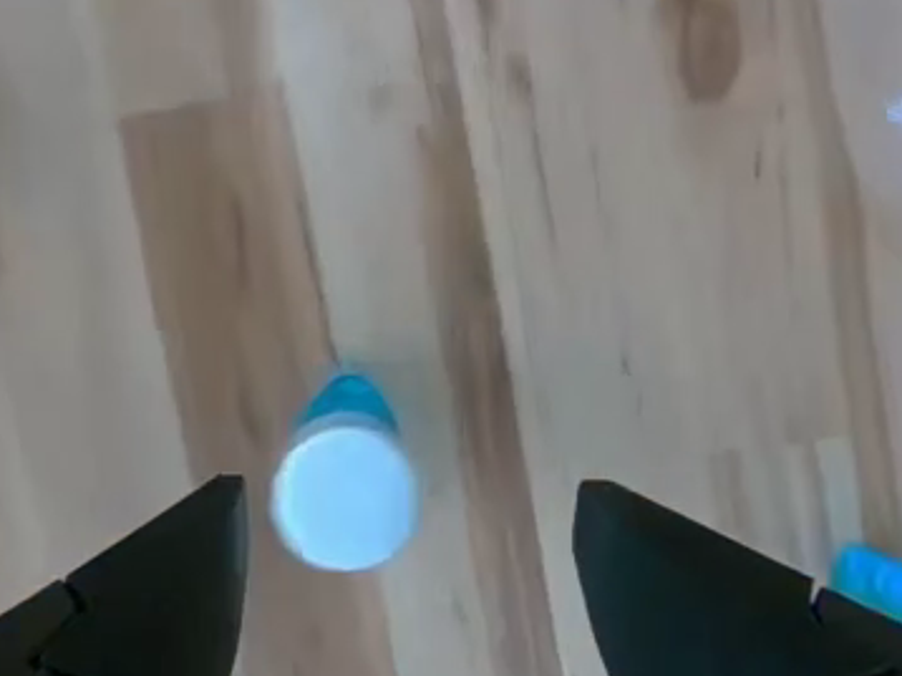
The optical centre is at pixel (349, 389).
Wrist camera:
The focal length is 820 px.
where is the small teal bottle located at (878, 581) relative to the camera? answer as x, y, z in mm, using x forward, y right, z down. 209, 137, 50
